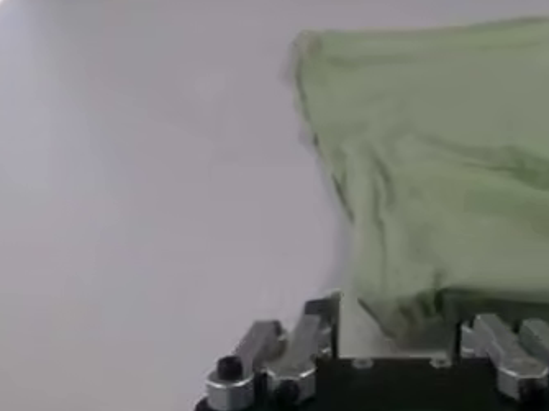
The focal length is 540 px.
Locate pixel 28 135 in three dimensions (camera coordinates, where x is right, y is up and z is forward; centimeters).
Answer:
(-18.0, 5.3, 43.1)

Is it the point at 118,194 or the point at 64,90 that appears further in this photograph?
the point at 64,90

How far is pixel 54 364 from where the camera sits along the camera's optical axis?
28.4 centimetres

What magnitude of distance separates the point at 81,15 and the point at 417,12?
0.35 m

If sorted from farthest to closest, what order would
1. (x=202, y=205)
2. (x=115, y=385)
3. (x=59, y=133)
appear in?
(x=59, y=133), (x=202, y=205), (x=115, y=385)

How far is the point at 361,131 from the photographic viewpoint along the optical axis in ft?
1.27

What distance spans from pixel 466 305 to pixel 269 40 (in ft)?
1.08

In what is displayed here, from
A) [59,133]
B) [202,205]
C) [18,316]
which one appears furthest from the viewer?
[59,133]

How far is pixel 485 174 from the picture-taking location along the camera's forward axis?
32.7 cm

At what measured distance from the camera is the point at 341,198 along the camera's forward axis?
1.120 feet

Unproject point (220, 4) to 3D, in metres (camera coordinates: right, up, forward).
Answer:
(-0.055, 0.214, 0.578)

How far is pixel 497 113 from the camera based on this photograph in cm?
38.3

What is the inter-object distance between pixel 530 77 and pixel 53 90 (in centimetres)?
39.6

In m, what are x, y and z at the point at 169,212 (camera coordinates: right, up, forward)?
(-0.063, -0.004, 0.351)

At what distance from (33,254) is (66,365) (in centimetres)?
8.5

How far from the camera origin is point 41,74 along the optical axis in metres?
0.50

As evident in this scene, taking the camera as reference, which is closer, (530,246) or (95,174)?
(530,246)

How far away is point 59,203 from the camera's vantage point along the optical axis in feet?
1.21

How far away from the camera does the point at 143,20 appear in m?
0.56

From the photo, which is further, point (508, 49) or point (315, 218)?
point (508, 49)

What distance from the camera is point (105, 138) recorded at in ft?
1.37

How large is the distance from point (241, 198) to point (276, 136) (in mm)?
67

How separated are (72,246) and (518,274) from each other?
0.836 ft
